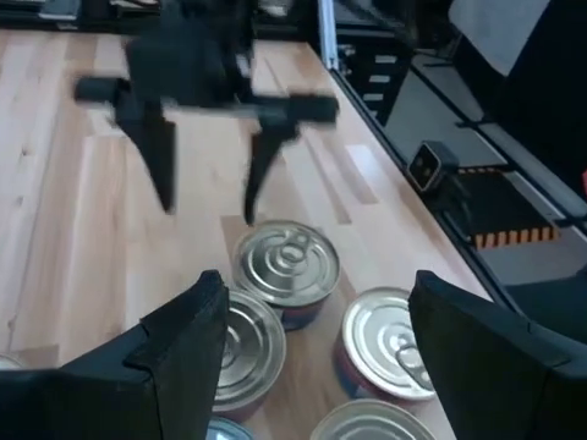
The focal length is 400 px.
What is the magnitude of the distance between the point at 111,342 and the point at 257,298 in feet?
0.710

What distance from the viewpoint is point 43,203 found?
36.2cm

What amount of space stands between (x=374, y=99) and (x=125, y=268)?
70.5 centimetres

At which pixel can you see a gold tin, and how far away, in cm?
(285, 263), 31.2 cm

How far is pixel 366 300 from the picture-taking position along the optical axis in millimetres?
296

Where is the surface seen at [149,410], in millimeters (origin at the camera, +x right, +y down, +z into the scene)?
(-21, 28, 57)

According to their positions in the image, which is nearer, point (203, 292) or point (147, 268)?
point (203, 292)

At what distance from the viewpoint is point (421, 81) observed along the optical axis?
284.3 centimetres

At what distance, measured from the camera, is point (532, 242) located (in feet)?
5.865

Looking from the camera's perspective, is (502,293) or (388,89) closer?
(502,293)

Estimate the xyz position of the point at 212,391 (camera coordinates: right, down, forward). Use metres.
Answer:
(-0.019, 0.039, 0.089)

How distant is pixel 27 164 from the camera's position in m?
0.395

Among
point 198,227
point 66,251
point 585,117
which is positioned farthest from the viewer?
point 585,117

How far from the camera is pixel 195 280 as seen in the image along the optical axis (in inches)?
13.10

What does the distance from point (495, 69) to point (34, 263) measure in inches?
111.72

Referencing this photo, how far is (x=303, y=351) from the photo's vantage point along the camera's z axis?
0.304m

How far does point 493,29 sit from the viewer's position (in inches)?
99.42

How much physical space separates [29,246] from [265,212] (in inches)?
8.40
